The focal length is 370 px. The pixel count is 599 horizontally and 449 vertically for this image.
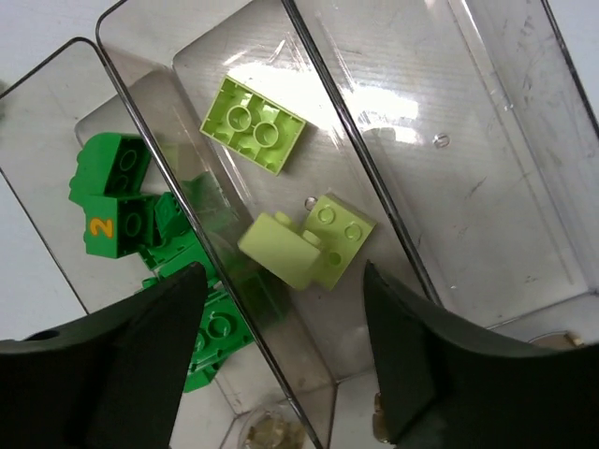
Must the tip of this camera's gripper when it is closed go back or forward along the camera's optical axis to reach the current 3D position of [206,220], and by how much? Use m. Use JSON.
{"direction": "forward", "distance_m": 0.022}

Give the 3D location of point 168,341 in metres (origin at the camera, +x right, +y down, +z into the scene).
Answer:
(-0.038, 0.032, 0.105)

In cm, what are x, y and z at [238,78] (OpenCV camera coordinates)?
(-3.5, -8.6, 20.6)

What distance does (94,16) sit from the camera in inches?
8.39

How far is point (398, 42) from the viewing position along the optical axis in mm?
188

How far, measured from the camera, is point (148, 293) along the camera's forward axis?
0.349 ft

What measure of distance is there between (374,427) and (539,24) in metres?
0.19

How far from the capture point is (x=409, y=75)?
0.19 meters

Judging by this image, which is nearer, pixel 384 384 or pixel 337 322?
pixel 384 384

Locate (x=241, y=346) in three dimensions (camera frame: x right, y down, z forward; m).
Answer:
(-0.032, 0.064, 0.201)

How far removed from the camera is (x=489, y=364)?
5.1 cm

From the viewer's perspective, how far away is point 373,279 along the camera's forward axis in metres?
0.13

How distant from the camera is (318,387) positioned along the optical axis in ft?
0.68

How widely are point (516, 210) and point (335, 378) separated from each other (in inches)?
5.71

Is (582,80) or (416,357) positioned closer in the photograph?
(416,357)

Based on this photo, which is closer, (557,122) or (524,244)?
(557,122)

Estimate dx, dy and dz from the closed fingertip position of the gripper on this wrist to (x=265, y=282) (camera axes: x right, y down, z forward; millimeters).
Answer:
(-13, 13, 54)

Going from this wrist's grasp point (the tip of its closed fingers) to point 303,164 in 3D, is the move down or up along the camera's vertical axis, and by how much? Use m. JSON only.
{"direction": "up", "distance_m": 0.054}

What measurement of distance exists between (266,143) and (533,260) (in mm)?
158

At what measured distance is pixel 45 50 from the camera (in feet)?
0.73

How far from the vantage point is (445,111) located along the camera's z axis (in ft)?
0.63

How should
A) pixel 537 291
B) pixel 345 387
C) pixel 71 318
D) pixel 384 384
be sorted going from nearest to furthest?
pixel 384 384
pixel 537 291
pixel 345 387
pixel 71 318

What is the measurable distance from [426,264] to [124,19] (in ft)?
0.63

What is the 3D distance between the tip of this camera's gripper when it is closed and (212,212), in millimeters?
55

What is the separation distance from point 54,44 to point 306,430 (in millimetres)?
264

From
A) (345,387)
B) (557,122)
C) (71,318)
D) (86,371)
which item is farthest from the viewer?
(71,318)

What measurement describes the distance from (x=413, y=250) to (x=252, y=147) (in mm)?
99
